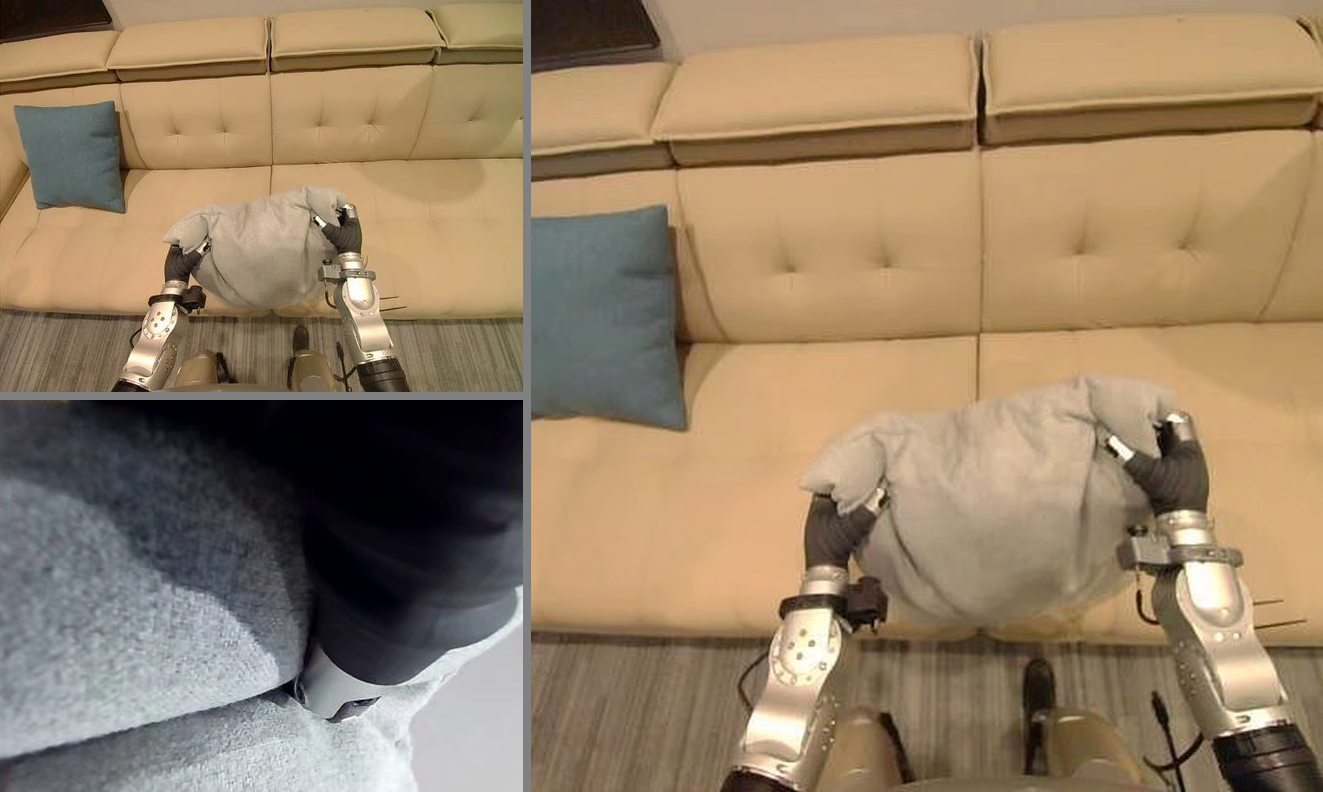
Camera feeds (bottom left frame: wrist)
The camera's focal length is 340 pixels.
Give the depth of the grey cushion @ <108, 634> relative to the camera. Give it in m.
0.060 meters
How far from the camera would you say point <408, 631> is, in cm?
6.1 centimeters
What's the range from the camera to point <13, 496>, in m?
0.057 meters
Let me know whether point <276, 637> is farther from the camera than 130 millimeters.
No
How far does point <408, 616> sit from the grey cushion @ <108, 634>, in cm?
5.2 centimeters
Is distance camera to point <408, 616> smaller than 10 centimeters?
Yes
